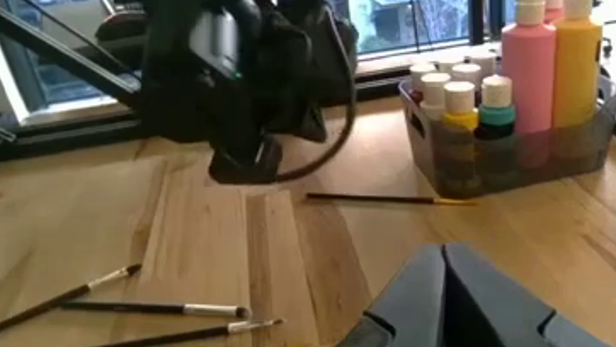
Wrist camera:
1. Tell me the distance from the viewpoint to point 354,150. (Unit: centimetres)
63 centimetres or so.
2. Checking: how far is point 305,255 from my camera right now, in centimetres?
It's roughly 47 centimetres from the lens.
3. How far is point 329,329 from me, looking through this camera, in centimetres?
It's roughly 38 centimetres from the lens.
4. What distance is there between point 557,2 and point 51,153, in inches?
Looks like 25 inches.
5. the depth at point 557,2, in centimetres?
48 centimetres.
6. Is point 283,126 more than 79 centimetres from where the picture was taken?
no
